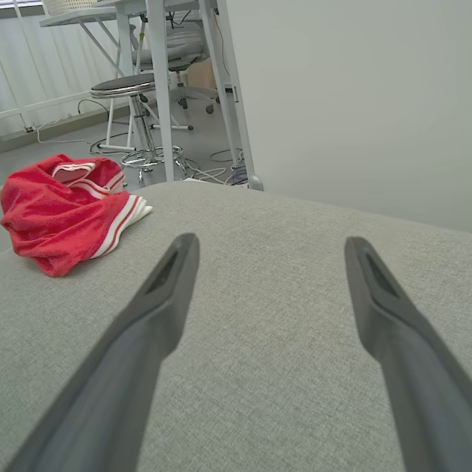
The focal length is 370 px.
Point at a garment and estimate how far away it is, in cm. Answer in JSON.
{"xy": [68, 206], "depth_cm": 41.1}
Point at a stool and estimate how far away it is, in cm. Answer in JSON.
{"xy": [128, 87], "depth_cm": 136.9}
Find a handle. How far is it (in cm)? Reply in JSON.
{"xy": [457, 443], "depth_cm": 5.7}
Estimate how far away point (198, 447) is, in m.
0.206
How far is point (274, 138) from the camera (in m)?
0.796
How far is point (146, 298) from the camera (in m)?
0.083
